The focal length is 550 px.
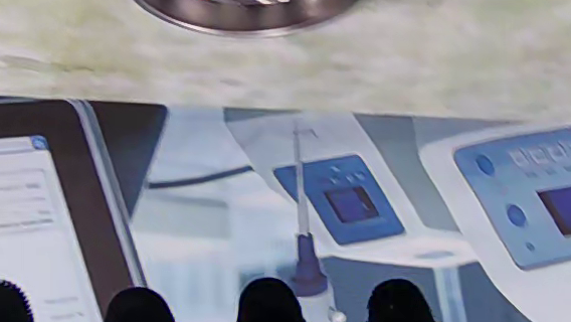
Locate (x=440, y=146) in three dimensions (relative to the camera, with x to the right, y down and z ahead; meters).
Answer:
(0.185, -0.017, 0.649)

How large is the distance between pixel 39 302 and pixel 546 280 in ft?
1.78

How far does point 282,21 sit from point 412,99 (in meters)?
0.26

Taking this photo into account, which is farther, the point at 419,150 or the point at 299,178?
the point at 419,150

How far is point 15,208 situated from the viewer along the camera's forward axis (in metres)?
0.49

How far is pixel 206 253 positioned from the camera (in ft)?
1.75

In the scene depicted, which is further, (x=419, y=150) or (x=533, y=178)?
(x=533, y=178)

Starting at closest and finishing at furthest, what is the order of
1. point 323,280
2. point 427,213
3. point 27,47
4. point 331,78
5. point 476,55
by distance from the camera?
1. point 27,47
2. point 476,55
3. point 331,78
4. point 323,280
5. point 427,213

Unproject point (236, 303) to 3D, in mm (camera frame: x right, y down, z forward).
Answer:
(-46, 136, 528)

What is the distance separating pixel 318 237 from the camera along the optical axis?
1.863 ft

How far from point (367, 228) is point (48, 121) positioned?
1.105 feet

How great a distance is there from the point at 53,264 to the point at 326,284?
0.26 metres

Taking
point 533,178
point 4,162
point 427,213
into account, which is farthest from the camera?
point 533,178

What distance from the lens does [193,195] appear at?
1.790ft

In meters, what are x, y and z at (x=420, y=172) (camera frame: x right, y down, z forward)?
(0.156, 0.013, 0.628)

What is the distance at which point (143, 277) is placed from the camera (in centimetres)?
51.2

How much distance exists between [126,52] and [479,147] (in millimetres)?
455

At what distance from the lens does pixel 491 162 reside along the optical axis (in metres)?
0.67

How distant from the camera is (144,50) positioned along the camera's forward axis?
37.5 centimetres

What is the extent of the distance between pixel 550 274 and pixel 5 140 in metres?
0.61

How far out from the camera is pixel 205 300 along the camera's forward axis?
1.709ft

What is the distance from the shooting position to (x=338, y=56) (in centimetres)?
40.5
